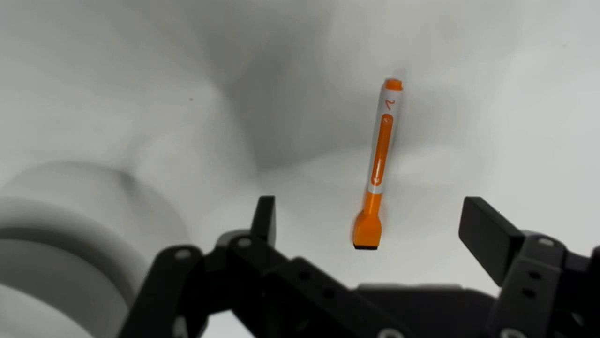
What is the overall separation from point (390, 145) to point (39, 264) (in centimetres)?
22.8

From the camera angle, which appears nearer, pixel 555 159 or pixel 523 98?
pixel 523 98

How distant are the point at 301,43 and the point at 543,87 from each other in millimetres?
154

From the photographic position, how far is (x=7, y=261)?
19.8cm

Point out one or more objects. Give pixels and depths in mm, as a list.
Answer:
- bowl (61, 267): 212 mm
- pen (383, 145): 223 mm

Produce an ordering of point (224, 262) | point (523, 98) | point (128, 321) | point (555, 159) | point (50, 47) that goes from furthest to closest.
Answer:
point (555, 159)
point (523, 98)
point (50, 47)
point (224, 262)
point (128, 321)

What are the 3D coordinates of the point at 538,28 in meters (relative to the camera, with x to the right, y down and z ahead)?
(0.137, -0.082, 0.200)

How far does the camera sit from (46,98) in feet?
0.68

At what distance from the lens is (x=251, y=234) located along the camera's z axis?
0.399ft

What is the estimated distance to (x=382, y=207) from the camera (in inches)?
9.82

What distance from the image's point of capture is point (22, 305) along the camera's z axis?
0.893ft

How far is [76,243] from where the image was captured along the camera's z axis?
0.831 feet

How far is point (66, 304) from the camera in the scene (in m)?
0.19

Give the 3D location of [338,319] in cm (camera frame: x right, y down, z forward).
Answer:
(0.8, 3.2, 7.3)

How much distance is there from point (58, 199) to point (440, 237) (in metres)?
0.28

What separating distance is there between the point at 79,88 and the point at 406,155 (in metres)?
0.21

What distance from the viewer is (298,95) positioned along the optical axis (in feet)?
0.69

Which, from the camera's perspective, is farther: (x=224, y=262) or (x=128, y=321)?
(x=224, y=262)
